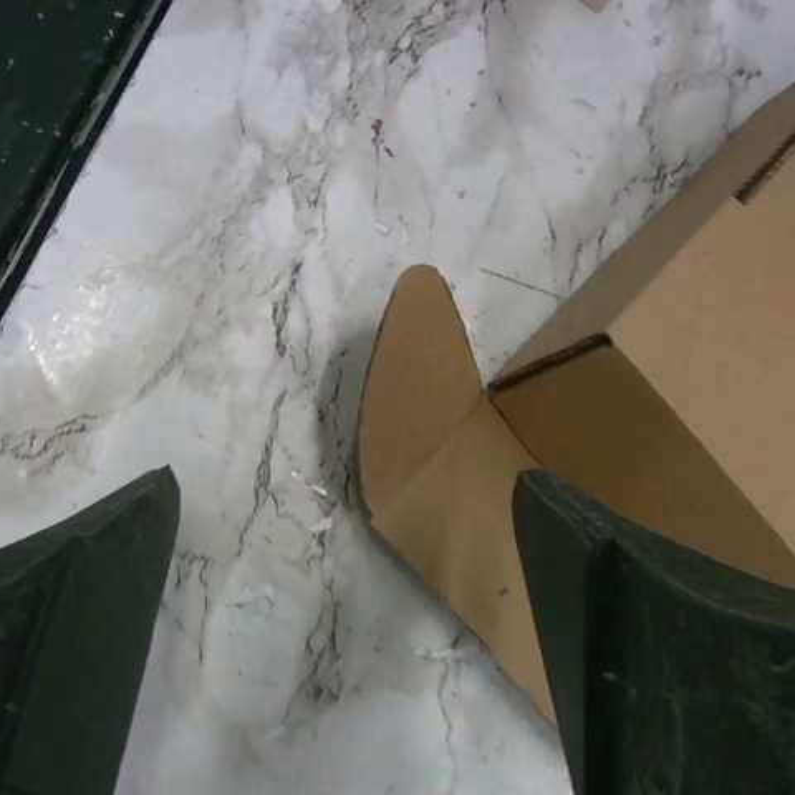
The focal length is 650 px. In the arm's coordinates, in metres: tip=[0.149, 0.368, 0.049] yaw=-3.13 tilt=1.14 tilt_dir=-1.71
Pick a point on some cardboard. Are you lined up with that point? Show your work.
Cardboard: at (711, 388)
Going straight down, the gripper lands at: (305, 494)
Gap right in the picture: about 0.082 m
Gap up in the picture: about 0.021 m
Picture right, in the arm's axes = (cos(yaw), sin(yaw)) = (cos(-3.13), sin(-3.13)) = (-1.000, -0.012)
Picture up, in the arm's axes = (-sin(yaw), cos(yaw)) = (0.012, -1.000)
Move = gap right * picture right + gap up * picture up = 0.082 * (-1.000, -0.012) + 0.021 * (0.012, -1.000) = (-0.082, -0.022) m
Target = tip + move = (0.149, 0.368) + (-0.082, -0.022) = (0.067, 0.346) m
Distance to move = sqrt((-0.082)^2 + (-0.022)^2) = 0.085 m
Lined up (within 0.02 m)? 0.085 >= 0.02, so no
